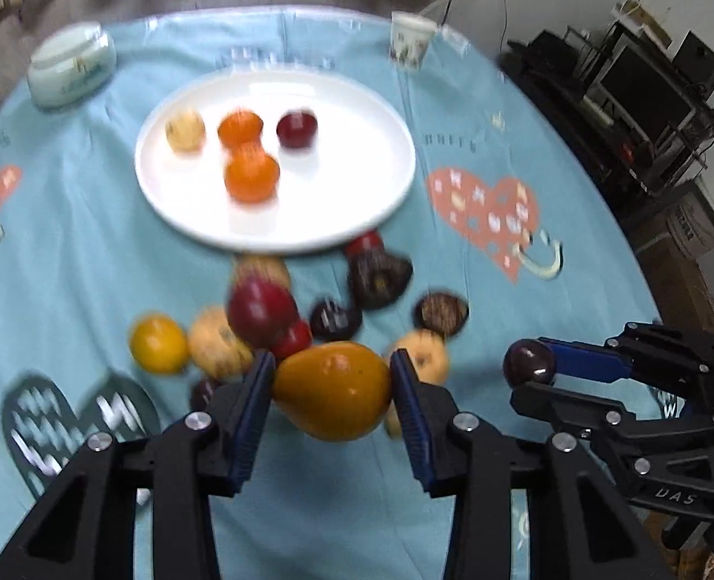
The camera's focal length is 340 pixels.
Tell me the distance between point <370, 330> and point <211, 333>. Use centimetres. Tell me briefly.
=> Point <370, 330> and point <211, 333> sit about 11.1 centimetres from each other.
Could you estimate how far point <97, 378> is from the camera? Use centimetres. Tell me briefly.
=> Point <97, 378> is at a depth of 17.5 centimetres.
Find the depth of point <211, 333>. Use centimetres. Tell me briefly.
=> From where the picture was taken, point <211, 333> is about 18.6 centimetres away.
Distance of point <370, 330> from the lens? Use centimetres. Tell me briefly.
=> From the lens, point <370, 330> is about 24.5 centimetres away.
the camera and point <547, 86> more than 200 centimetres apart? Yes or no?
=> no
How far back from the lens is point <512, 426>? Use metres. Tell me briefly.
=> Looking through the camera, point <512, 426> is about 0.237 metres away.
